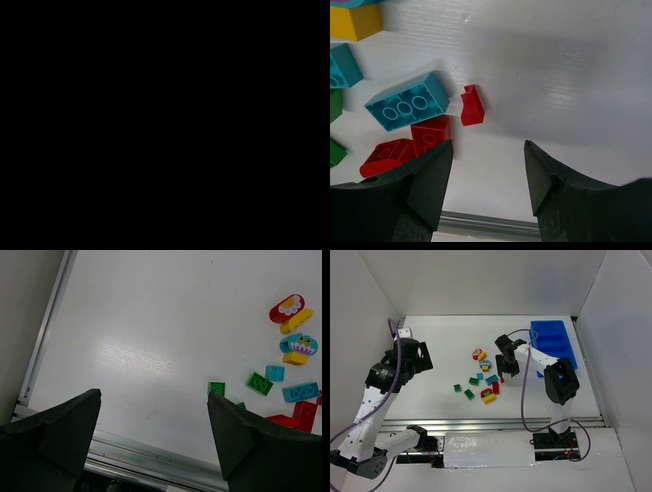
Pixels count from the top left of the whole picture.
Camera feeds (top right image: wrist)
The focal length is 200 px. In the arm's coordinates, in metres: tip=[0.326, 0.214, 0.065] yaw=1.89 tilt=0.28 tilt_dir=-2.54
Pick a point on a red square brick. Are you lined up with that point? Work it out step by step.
Red square brick: pixel (430, 134)
Spot straight below the gripper: (493, 111)
Error right in the picture ≈ -0.056 m
Error up in the picture ≈ -0.014 m
Picture right, in the arm's axes = (cos(yaw), sin(yaw)) = (cos(1.89), sin(1.89)) = (-0.314, 0.949)
Picture up, in the arm's axes = (-sin(yaw), cos(yaw)) = (-0.949, -0.314)
Move = error right · picture right + error up · picture up = -0.056 · (-0.314, 0.949) + (-0.014) · (-0.949, -0.314) = (0.031, -0.049) m
Target = tip + move = (0.326, 0.214) + (0.031, -0.049) = (0.357, 0.165) m
Distance to move = √(0.031² + (-0.049)²) = 0.058 m
Lined up (within 0.02 m)? 0.058 ≥ 0.02, so no
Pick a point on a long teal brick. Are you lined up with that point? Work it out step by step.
Long teal brick: pixel (408, 102)
Spot straight below the gripper: (493, 111)
Error right in the picture ≈ -0.069 m
Error up in the picture ≈ 0.020 m
Picture right, in the arm's axes = (cos(yaw), sin(yaw)) = (cos(1.89), sin(1.89)) = (-0.314, 0.949)
Picture up, in the arm's axes = (-sin(yaw), cos(yaw)) = (-0.949, -0.314)
Move = error right · picture right + error up · picture up = -0.069 · (-0.314, 0.949) + 0.020 · (-0.949, -0.314) = (0.003, -0.072) m
Target = tip + move = (0.326, 0.214) + (0.003, -0.072) = (0.329, 0.142) m
Distance to move = √(0.003² + (-0.072)²) = 0.072 m
Lined up (within 0.02 m)? 0.072 ≥ 0.02, so no
